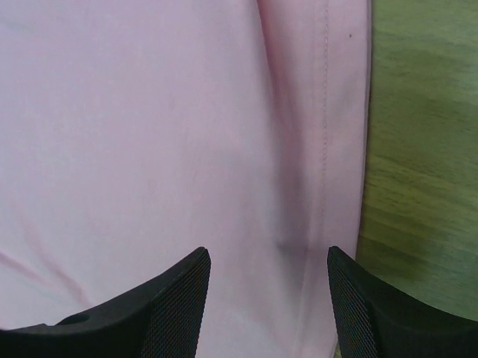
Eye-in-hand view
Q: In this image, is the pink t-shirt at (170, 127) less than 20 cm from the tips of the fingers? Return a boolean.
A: True
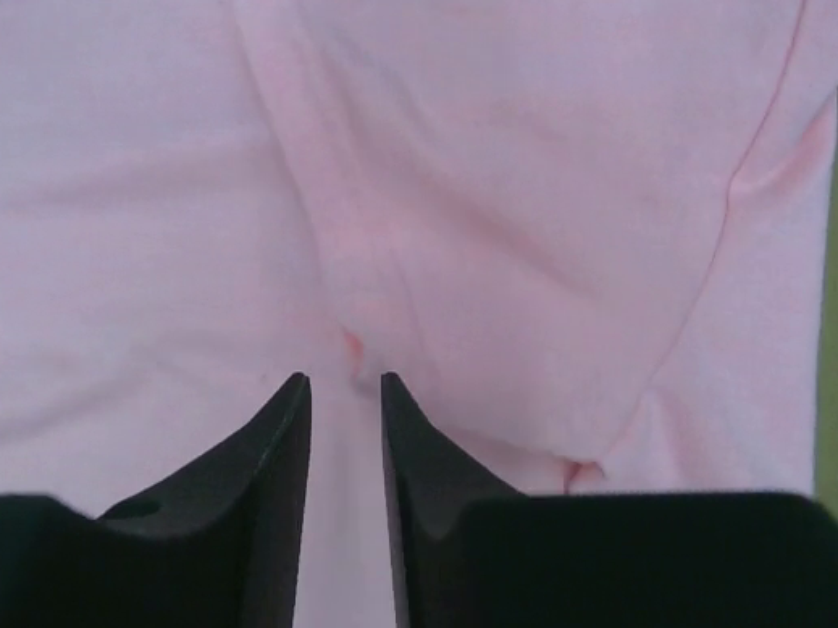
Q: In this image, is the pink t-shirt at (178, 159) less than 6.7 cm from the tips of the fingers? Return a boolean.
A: False
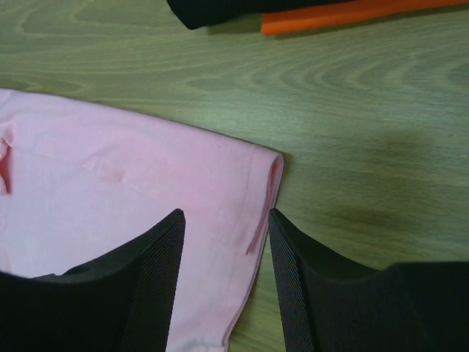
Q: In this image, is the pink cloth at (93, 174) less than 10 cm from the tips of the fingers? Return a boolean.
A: False
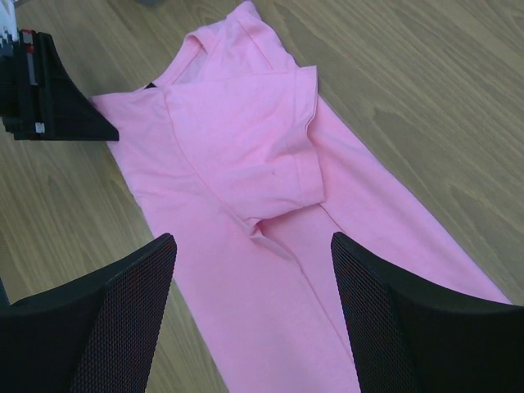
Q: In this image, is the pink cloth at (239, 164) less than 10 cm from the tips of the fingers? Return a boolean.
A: False
